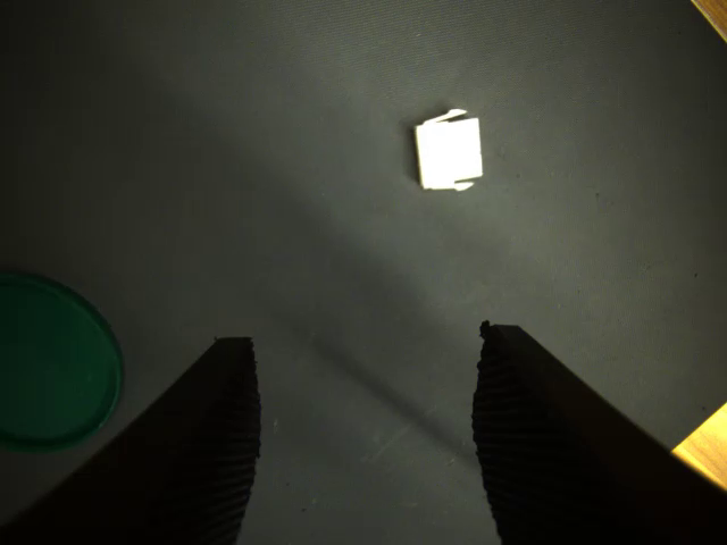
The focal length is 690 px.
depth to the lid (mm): 271
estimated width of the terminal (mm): 23
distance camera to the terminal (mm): 255
